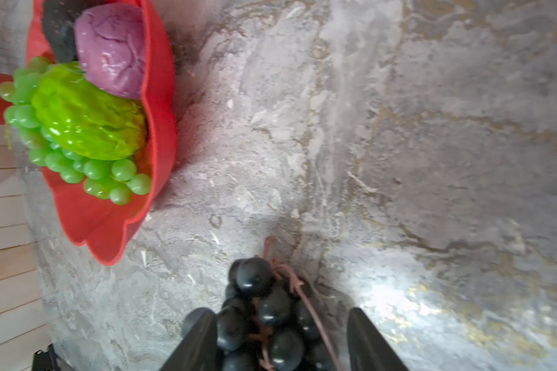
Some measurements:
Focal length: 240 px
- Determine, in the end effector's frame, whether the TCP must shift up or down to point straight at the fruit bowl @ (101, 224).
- In gripper coordinates, pointing straight at the fruit bowl @ (101, 224) requires the gripper to move down.
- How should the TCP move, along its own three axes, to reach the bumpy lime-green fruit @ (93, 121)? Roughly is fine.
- 15 cm to the left, 5 cm up and 12 cm forward to get there.
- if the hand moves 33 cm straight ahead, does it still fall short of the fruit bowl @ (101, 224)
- no
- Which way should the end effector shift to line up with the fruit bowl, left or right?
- Left, as far as I can tell.
